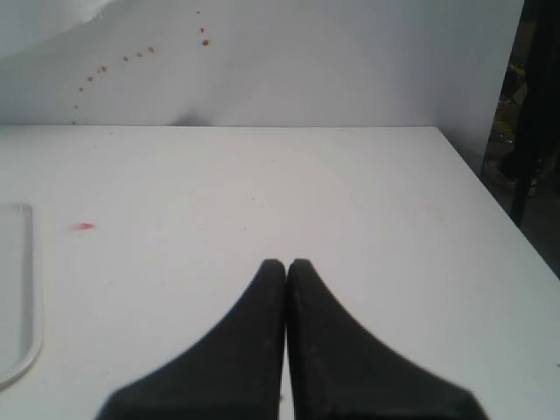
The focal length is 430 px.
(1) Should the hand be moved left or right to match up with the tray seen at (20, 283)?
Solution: The tray? left.
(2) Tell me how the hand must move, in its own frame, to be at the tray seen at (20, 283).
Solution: Move the gripper 9.2 inches to the left, 5.7 inches down and 9.6 inches forward.
